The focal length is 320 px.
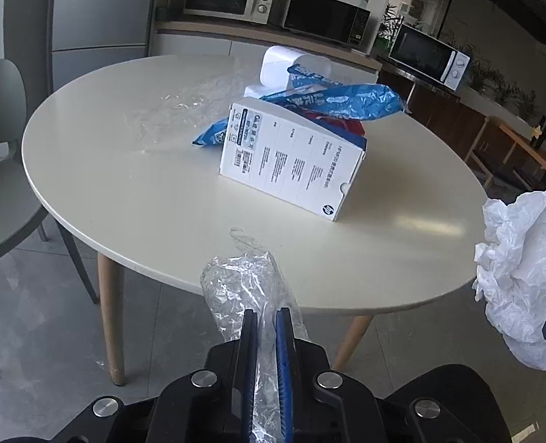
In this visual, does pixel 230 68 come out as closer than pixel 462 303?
Yes

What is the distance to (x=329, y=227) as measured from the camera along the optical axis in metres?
0.276

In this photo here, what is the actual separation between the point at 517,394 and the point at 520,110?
111.68 inches

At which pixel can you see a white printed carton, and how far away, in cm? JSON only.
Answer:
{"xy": [291, 162], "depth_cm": 26.5}

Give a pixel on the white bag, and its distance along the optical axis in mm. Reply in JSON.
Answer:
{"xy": [532, 264], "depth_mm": 165}

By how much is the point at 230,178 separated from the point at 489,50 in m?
3.279

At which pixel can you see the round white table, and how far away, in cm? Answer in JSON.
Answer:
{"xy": [158, 208], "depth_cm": 24.5}

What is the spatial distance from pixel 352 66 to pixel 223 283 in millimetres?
1666

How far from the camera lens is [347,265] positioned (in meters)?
0.242

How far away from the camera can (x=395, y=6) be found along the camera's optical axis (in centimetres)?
177.0

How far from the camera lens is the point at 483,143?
7.922 feet

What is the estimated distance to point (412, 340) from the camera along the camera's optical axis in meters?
1.085

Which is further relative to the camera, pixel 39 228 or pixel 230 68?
pixel 39 228

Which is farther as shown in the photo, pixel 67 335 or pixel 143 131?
pixel 67 335

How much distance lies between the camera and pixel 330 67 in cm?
33.0

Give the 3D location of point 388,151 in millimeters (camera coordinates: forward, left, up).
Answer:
(462, -181, 111)

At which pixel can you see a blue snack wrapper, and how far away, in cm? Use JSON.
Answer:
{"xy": [332, 100], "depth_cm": 27.3}

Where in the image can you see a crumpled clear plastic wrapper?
(245, 290)

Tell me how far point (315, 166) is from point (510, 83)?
325.9 centimetres

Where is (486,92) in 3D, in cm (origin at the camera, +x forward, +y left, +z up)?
(225.1, -197.4, 123.5)

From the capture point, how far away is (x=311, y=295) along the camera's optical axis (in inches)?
8.32

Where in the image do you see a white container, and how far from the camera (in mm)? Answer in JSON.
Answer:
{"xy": [286, 67], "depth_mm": 311}

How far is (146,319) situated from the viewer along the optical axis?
92.4cm
